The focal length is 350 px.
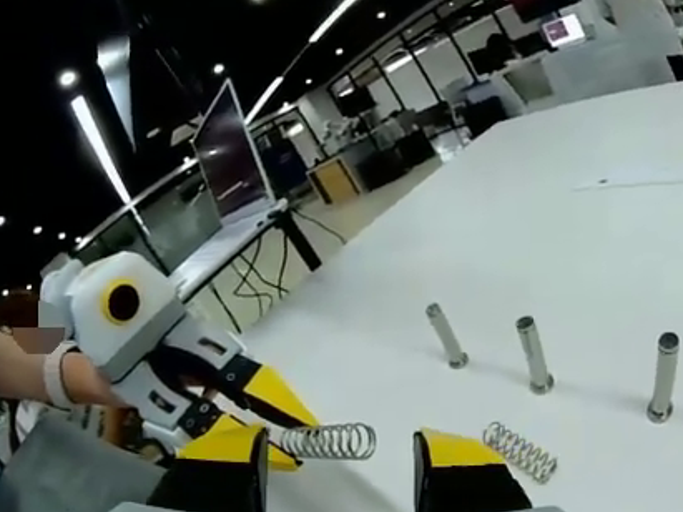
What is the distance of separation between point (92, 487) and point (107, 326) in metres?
0.200

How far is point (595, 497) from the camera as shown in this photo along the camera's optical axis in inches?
4.29

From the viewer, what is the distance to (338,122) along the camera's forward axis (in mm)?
5168

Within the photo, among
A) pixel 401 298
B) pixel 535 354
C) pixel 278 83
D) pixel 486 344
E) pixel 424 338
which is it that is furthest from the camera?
pixel 278 83

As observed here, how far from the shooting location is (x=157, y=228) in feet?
16.013

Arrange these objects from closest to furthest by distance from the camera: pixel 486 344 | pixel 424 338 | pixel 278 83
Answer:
1. pixel 486 344
2. pixel 424 338
3. pixel 278 83

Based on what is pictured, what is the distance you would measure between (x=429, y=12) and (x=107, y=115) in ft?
15.964

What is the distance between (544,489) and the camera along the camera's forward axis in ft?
0.437

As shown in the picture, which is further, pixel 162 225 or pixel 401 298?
pixel 162 225

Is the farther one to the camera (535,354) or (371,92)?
(371,92)

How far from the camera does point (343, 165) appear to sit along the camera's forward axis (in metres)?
4.961

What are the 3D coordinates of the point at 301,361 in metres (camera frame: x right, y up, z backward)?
(-0.047, -0.125, -0.403)

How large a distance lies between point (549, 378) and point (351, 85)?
5.673 meters

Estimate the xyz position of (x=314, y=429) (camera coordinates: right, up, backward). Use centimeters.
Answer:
(-1.2, -7.9, -14.7)

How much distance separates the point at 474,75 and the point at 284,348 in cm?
557.6

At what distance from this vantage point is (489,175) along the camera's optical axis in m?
0.625

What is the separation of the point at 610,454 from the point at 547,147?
2.021 feet

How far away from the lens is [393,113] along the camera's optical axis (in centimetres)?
515.9

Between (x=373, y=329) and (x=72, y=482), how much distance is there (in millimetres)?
357

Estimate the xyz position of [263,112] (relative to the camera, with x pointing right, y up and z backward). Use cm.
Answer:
(-122.4, 230.6, -519.7)

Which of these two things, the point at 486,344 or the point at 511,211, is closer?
the point at 486,344

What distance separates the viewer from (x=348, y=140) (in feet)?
16.979

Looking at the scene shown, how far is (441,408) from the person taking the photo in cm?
23.2
